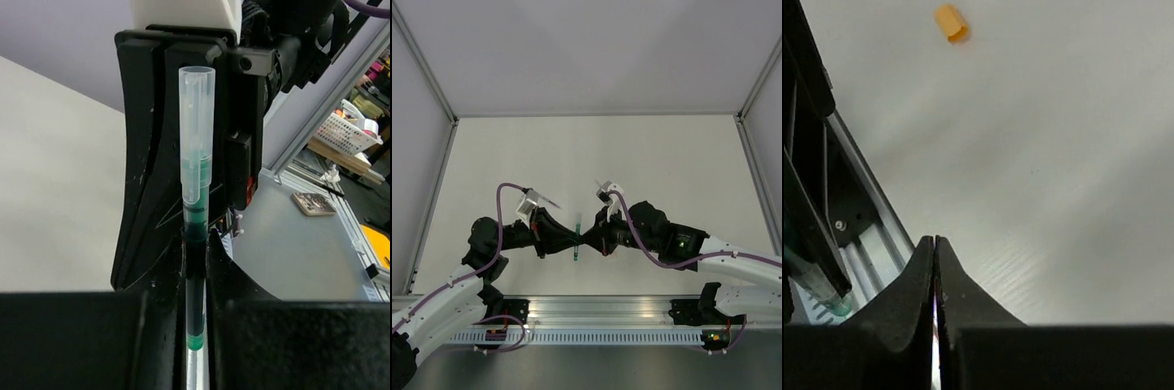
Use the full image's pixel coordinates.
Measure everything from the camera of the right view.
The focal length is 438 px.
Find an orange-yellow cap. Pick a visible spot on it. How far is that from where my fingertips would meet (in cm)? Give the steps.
Where the fingertips would meet: at (933, 247), depth ≈ 14.9 cm
Orange-yellow cap: at (951, 23), depth ≈ 43.1 cm
Ahead = object depth - fingertip depth = 43.1 - 14.9 = 28.2 cm
Right of the fingertips ≈ 1.4 cm
Down from the fingertips ≈ -18.1 cm
Distance = √(ahead² + right² + down²) = √(28.2² + 1.4² + (-18.1)²) = 33.5 cm
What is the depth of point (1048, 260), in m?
0.339
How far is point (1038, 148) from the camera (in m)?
0.368
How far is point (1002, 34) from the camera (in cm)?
41.7
